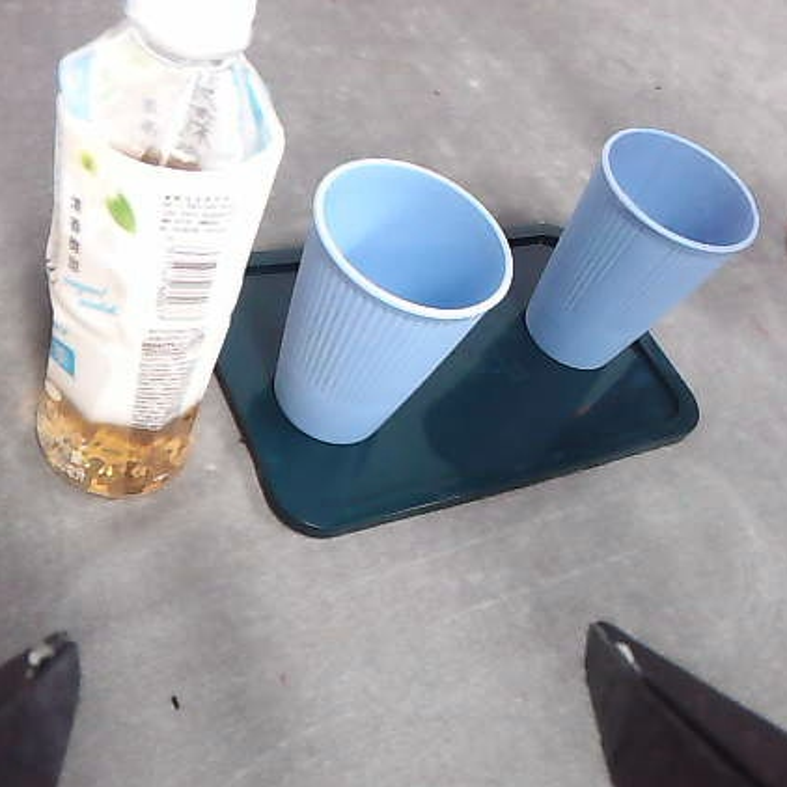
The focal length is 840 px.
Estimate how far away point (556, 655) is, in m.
0.376
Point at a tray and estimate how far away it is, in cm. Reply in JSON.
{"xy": [504, 418], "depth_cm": 43.7}
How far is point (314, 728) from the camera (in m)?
0.326
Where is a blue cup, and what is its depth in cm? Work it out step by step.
Pixel: (629, 237)
Endpoints: (569, 224), (696, 286)
Size in the image = √((696 - 569)² + (286 - 224)²) = 141 px
Real size ≈ 6.9 cm
Distance from the camera = focal length · real size / size in the image = 840 · 6.9 / 141 = 41.1 cm
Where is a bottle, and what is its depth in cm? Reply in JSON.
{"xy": [168, 135], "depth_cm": 22.4}
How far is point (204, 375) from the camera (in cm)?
30.5
